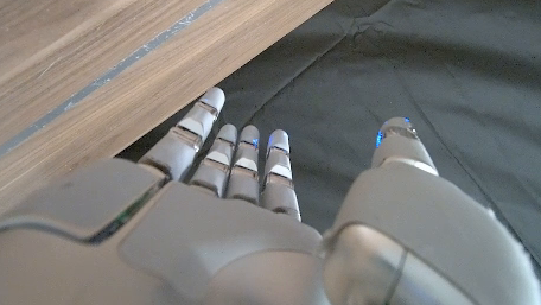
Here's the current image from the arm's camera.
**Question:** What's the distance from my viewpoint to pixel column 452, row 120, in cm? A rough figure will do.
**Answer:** 62 cm

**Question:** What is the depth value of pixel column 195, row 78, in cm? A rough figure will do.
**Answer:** 48 cm

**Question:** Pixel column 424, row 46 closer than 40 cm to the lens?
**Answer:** No

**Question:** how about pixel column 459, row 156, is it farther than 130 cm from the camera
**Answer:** No

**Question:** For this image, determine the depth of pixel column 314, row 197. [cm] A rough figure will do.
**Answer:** 60 cm

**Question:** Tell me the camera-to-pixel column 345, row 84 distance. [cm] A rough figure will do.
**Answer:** 61 cm

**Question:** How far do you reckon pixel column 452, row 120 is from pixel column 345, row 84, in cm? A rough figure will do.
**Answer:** 26 cm

